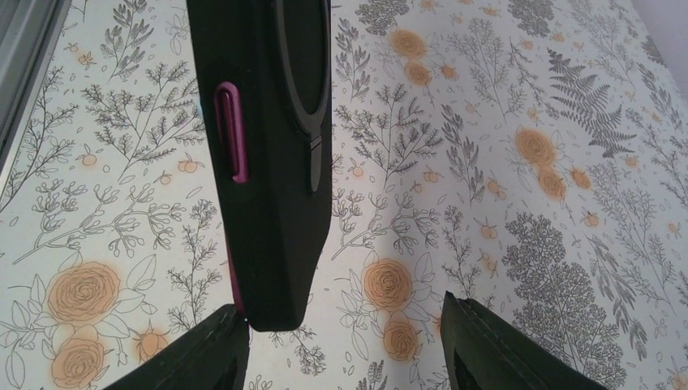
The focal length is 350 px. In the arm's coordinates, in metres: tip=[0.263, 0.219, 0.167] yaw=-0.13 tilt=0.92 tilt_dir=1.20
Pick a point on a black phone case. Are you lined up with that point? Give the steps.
Black phone case: at (268, 146)
Spot straight below the gripper: (288, 346)
Gap right in the picture ~ -0.028 m
Gap up in the picture ~ 0.029 m
Picture right, in the arm's axes = (cos(yaw), sin(yaw)) = (cos(-0.13), sin(-0.13)) = (0.992, -0.130)
Picture up, in the arm's axes = (-sin(yaw), cos(yaw)) = (0.130, 0.992)
Move = gap right * picture right + gap up * picture up = -0.028 * (0.992, -0.130) + 0.029 * (0.130, 0.992) = (-0.024, 0.032) m
Goal = tip + move = (0.263, 0.219) + (-0.024, 0.032) = (0.239, 0.251) m
Distance to move = sqrt((-0.024)**2 + 0.032**2) = 0.040 m
Lined up (within 0.02 m)? 0.040 >= 0.02, so no
